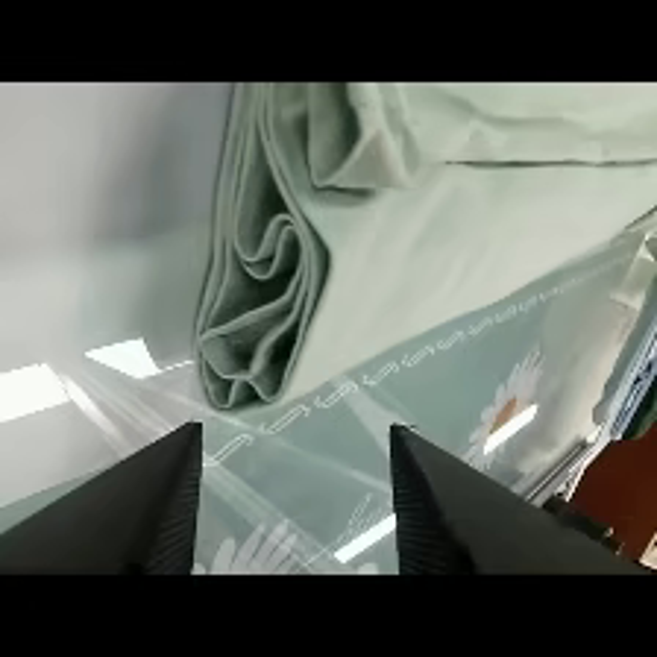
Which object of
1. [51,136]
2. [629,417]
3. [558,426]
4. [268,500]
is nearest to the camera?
[51,136]

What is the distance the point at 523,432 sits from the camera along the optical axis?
61.2 centimetres

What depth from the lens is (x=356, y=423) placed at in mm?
351

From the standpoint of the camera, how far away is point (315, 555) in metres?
0.39

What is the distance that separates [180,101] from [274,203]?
45 millimetres

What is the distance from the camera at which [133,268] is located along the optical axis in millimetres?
196

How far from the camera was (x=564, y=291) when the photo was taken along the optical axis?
1.701ft

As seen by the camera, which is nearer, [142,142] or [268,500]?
[142,142]

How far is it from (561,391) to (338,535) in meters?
0.34

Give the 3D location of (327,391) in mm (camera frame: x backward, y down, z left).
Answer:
(-312, 23, -9)

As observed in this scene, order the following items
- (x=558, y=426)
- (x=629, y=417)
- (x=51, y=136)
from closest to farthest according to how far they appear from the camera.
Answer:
(x=51, y=136)
(x=558, y=426)
(x=629, y=417)

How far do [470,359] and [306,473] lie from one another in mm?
149

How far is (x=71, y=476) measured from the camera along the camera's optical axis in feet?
0.70

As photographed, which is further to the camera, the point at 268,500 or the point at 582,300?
the point at 582,300

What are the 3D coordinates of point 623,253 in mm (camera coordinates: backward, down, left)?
(-598, -73, -269)

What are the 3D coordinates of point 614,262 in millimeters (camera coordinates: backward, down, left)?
(-589, -65, -258)

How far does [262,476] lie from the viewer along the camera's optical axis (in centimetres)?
30.2

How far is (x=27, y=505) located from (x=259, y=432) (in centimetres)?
10.1

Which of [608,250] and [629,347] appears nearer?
[608,250]

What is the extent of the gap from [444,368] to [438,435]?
0.06m

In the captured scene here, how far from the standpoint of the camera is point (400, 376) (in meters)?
0.36

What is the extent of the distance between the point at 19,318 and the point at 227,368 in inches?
3.00

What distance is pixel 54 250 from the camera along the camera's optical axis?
175 millimetres
